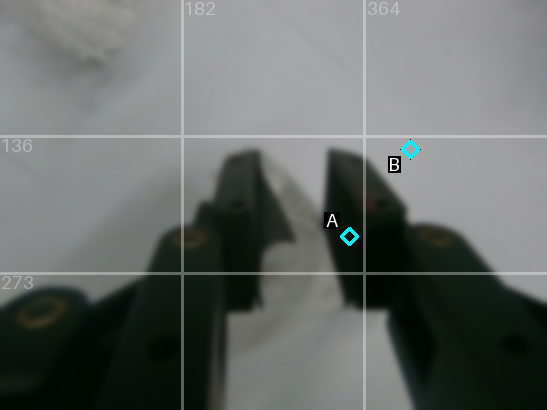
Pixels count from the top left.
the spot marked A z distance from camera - 9.1 cm.
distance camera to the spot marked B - 17.5 cm.
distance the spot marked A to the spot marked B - 10.2 cm.
